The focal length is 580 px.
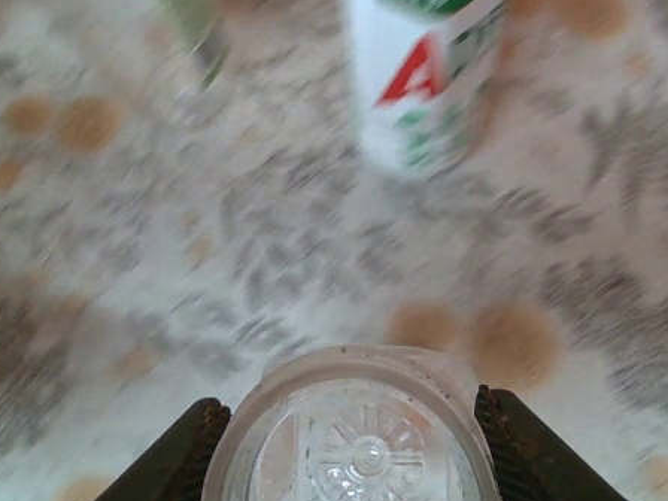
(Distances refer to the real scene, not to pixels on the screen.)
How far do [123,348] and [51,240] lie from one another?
0.245 ft

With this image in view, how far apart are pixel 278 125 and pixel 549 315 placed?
170mm

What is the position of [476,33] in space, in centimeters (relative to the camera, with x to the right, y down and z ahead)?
(5.0, -7.6, 19.9)

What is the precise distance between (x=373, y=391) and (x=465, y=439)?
1.4cm

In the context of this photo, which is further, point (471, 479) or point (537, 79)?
point (537, 79)

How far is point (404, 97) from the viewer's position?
0.23m

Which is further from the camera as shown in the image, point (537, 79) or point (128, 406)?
point (537, 79)

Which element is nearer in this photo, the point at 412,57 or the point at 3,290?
the point at 412,57

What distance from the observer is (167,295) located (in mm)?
293

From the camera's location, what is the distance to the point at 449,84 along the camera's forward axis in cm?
21.9

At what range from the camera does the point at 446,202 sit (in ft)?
0.96

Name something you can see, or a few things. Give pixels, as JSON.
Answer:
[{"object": "small clear bottle", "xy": [360, 462]}]

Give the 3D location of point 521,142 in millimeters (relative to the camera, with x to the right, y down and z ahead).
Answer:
(97, -56, 298)

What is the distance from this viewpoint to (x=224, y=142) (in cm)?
31.7

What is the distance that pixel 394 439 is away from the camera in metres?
0.08

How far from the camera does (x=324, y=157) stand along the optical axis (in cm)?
30.8

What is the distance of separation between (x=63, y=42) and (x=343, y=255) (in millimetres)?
224

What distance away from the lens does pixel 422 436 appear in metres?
0.08
